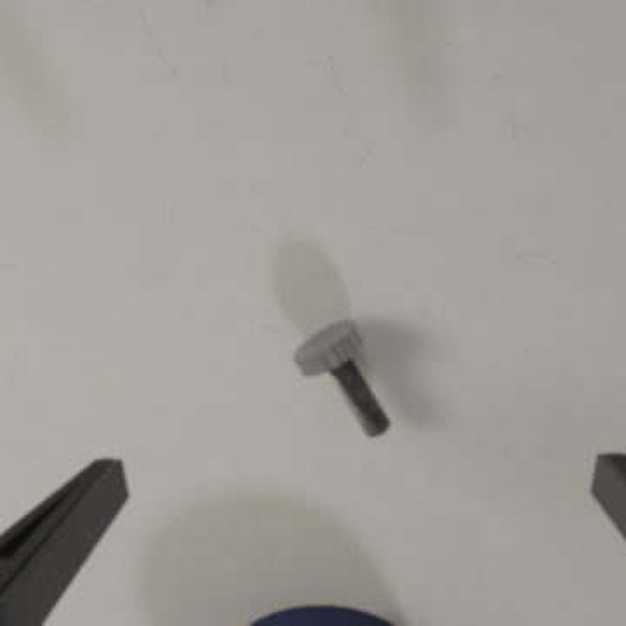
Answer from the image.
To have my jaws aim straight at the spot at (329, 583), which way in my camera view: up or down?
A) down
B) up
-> A)
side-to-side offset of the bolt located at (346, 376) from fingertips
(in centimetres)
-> Left 0.3 centimeters.
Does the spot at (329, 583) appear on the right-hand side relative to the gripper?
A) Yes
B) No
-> B)
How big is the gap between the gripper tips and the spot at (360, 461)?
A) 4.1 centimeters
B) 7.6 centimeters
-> B)
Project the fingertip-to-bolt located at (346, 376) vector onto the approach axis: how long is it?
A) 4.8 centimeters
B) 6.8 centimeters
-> A)
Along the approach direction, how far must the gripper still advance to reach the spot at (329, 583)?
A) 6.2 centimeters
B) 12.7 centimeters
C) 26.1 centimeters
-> A)
